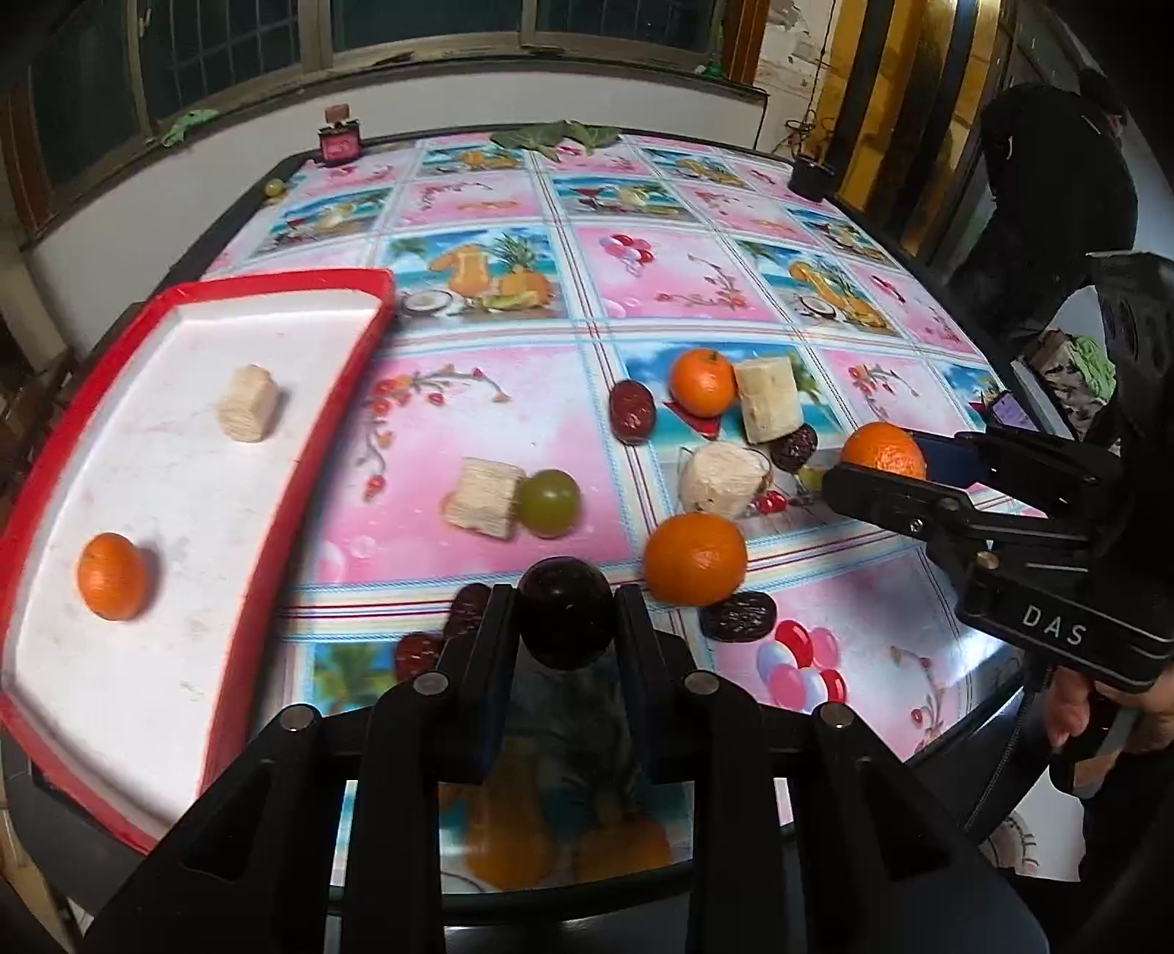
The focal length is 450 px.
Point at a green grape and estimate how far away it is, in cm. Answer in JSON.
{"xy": [549, 500], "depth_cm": 15.8}
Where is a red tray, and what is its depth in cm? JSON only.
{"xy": [323, 282], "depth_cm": 22.8}
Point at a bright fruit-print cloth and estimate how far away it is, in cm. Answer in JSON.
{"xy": [661, 271], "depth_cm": 29.5}
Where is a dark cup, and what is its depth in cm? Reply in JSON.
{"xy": [808, 175], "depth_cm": 46.4}
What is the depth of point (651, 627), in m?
0.098
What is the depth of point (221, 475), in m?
0.168
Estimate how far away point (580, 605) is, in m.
0.110
